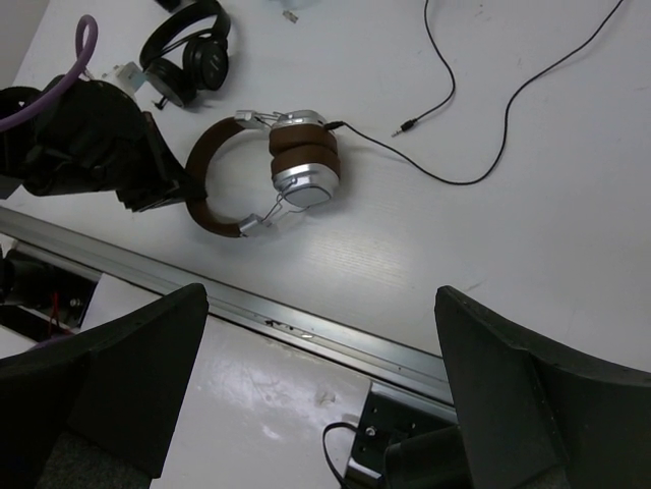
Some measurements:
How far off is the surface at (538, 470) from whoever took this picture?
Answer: The distance from the camera to the surface at (538, 470) is 2.9 in.
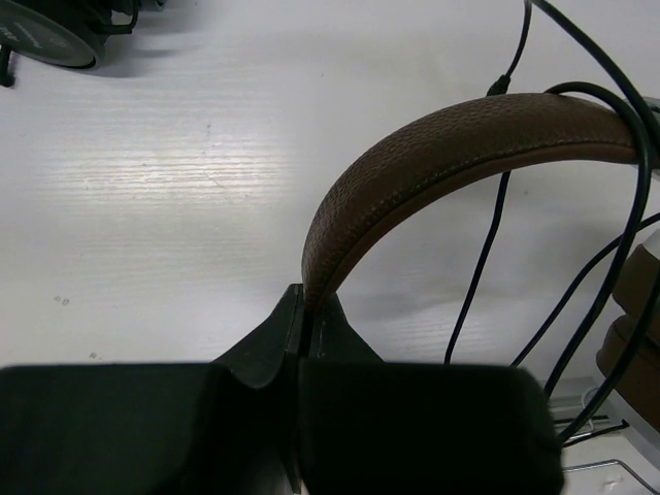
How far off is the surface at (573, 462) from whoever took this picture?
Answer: The distance from the camera to the surface at (573, 462) is 11.6 in.
